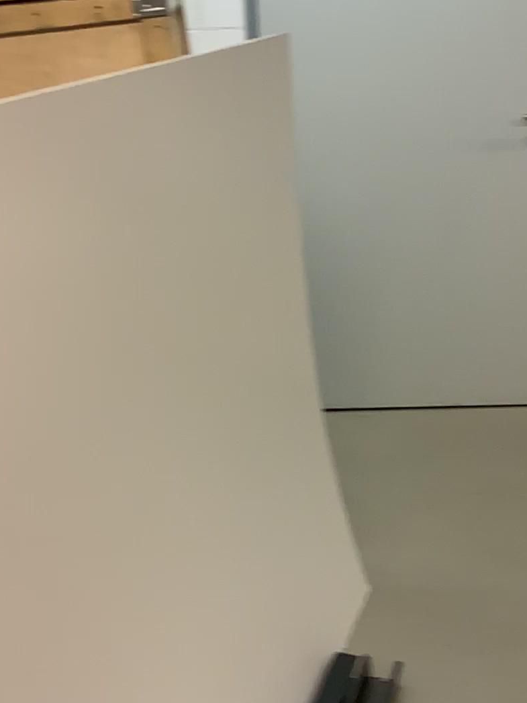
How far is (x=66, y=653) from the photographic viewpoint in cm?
158

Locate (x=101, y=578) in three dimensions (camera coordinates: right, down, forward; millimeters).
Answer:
(-251, 351, 1679)

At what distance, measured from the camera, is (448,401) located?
3744 millimetres

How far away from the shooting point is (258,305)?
2.26 metres

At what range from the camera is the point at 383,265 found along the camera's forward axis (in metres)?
3.61

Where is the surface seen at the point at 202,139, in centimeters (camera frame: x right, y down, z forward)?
(-11, -39, 196)

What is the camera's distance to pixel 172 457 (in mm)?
1901

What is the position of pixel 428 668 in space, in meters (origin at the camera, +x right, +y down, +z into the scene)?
(0.37, 0.71, 2.42)

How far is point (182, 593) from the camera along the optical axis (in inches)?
75.2

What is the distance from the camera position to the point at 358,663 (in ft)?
7.95

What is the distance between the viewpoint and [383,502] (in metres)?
3.15

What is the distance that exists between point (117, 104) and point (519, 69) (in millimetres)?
2037

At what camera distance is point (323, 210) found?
3.55 metres

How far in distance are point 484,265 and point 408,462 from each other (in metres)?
0.73
